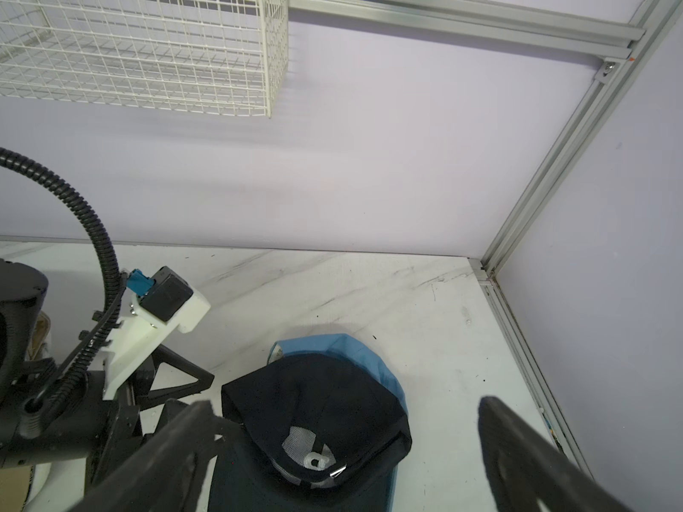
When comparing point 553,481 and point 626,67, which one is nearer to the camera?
point 553,481

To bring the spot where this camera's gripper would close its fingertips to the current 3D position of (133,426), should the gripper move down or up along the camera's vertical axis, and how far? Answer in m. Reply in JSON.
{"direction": "down", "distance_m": 0.063}

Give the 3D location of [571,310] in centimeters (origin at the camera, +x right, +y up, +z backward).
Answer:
(37.2, -8.3, -46.4)

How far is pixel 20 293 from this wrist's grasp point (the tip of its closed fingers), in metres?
0.205

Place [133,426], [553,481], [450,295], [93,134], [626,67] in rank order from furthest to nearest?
1. [450,295]
2. [93,134]
3. [626,67]
4. [133,426]
5. [553,481]

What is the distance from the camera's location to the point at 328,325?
480 millimetres

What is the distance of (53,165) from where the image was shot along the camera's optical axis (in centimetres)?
44.9

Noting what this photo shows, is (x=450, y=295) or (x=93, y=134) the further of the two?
(x=450, y=295)

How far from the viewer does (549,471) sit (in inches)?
2.55

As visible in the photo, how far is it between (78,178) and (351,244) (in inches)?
18.86

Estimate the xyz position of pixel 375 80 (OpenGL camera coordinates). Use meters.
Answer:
(0.047, 0.224, -0.388)

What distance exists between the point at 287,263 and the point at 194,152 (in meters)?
0.234

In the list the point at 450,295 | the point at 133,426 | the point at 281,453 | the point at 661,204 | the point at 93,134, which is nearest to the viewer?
the point at 133,426

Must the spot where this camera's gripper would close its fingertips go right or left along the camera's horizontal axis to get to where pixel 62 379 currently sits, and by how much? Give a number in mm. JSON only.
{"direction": "left", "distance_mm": 184}

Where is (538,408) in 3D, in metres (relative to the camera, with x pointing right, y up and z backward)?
(0.301, -0.216, -0.439)

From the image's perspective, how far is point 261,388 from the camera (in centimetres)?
33.5

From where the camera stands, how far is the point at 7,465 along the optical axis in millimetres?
180

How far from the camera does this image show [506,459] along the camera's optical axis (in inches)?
3.20

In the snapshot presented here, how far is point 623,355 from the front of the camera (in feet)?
1.264

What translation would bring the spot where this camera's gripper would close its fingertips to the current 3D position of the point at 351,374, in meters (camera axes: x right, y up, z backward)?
(0.012, -0.100, -0.294)

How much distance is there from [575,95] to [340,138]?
0.351 m

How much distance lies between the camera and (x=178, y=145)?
1.439 ft

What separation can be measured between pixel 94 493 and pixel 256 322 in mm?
418

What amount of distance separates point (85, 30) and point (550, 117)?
63.3 cm

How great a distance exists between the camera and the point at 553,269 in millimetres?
498

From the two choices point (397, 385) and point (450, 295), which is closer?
point (397, 385)

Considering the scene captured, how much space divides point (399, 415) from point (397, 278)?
0.273 meters
